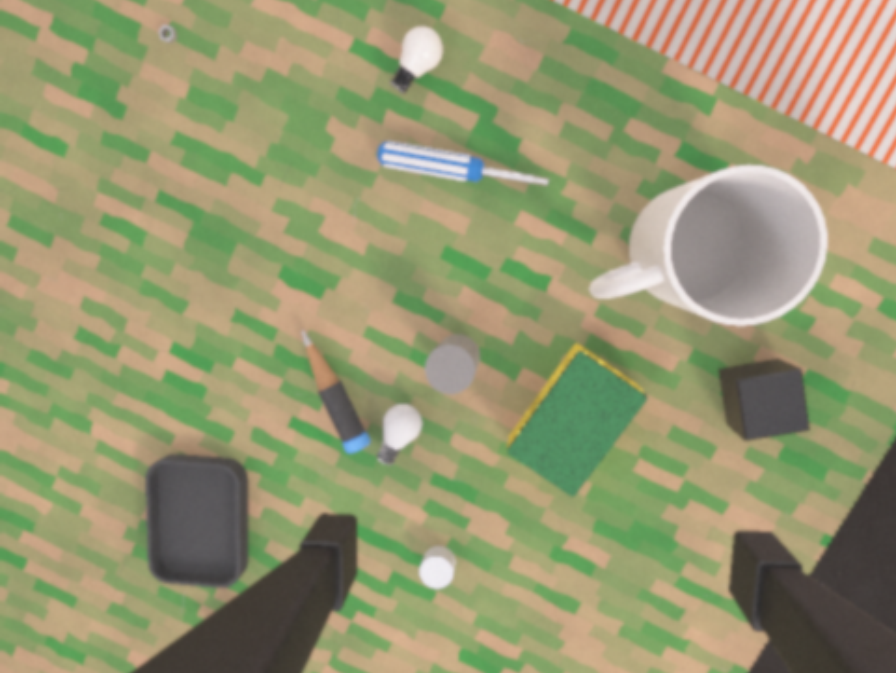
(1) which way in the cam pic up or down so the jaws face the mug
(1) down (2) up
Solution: (2) up
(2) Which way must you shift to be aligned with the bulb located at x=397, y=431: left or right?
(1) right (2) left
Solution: (2) left
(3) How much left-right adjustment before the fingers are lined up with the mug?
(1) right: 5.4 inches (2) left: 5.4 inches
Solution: (1) right: 5.4 inches
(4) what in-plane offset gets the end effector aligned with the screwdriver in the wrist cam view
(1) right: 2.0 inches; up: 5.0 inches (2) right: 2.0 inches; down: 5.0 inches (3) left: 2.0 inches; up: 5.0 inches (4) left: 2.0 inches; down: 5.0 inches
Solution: (3) left: 2.0 inches; up: 5.0 inches
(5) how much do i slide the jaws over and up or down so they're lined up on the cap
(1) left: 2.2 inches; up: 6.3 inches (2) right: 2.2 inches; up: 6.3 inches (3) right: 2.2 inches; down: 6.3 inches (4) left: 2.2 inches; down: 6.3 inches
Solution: (4) left: 2.2 inches; down: 6.3 inches
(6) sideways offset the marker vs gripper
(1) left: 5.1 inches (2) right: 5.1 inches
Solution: (1) left: 5.1 inches
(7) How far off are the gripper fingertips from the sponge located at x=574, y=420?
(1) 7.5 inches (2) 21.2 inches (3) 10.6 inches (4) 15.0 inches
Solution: (3) 10.6 inches
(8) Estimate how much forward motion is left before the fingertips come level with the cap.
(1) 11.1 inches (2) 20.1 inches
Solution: (1) 11.1 inches
